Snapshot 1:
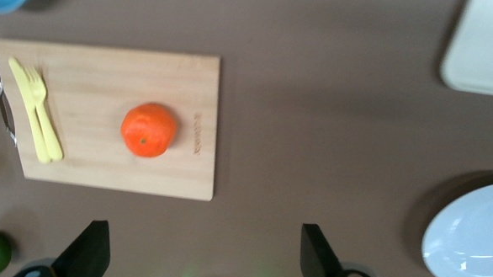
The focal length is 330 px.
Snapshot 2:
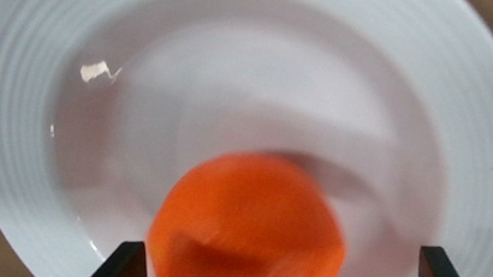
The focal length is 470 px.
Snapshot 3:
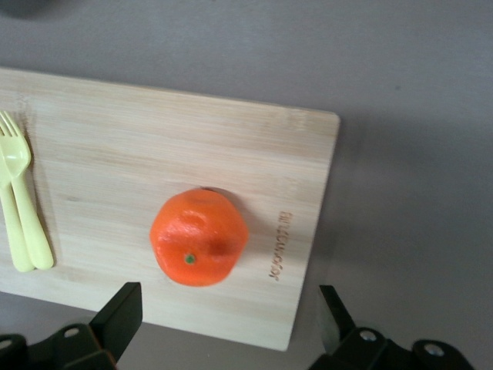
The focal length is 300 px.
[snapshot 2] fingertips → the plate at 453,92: 0.09 m
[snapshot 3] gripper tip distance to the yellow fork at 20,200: 0.24 m
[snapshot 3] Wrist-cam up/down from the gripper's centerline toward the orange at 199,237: up
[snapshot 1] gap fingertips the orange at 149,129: 0.29 m
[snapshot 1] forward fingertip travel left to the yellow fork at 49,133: 0.35 m
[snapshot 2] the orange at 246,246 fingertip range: 0.02 m
